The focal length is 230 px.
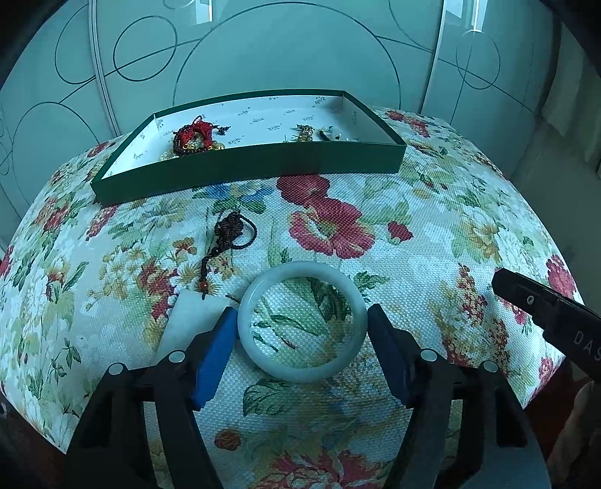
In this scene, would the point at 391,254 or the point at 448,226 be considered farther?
the point at 448,226

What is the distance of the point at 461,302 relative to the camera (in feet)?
0.44

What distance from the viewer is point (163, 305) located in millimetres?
127

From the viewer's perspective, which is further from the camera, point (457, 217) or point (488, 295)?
point (457, 217)

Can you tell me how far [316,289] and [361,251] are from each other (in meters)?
0.04

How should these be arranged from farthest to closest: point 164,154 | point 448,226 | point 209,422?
point 164,154 → point 448,226 → point 209,422

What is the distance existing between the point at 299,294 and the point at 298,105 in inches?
13.00

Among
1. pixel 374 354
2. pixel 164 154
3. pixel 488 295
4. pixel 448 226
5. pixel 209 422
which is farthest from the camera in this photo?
pixel 164 154

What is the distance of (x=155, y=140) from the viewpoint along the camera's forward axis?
277mm

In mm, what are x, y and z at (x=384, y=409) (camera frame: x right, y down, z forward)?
(43, 84, 96)

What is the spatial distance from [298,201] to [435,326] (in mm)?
142

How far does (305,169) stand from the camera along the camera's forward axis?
0.21 meters

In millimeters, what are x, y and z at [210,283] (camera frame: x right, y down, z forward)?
(-60, 21, 140)

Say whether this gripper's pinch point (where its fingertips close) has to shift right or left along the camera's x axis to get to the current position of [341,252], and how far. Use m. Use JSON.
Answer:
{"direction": "right", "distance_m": 0.027}

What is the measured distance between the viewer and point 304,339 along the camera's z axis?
121mm

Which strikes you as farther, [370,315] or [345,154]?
[345,154]

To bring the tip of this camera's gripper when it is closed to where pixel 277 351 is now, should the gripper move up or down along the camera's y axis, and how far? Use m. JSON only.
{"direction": "down", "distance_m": 0.019}

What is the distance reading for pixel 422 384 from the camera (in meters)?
0.06

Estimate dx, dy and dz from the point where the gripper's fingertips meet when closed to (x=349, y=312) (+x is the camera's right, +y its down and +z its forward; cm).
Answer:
(2.8, 0.1, 0.1)

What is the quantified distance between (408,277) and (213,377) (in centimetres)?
13.3

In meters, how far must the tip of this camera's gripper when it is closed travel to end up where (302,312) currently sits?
0.001

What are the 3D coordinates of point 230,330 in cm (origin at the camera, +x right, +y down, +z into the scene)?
(-3.7, 3.9, 10.6)

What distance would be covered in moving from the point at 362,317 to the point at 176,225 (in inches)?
6.15

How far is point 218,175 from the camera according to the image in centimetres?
19.3

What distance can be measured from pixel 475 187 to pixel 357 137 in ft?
0.57

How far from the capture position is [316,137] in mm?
263

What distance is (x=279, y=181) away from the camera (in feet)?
0.67
